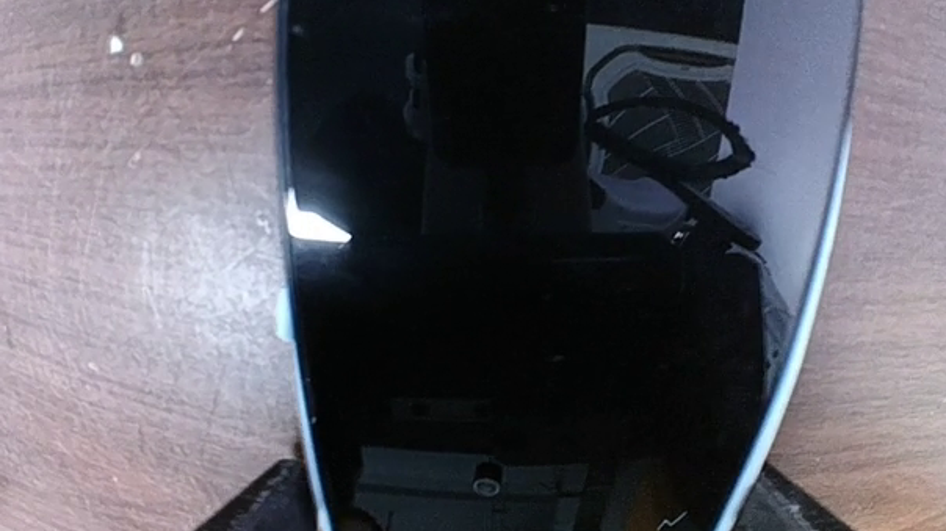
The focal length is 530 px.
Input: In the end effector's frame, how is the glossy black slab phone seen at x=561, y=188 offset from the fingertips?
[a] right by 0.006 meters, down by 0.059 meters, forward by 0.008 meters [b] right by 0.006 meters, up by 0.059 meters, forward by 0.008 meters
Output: b
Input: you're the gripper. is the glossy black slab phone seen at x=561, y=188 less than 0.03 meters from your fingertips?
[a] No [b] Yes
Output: a
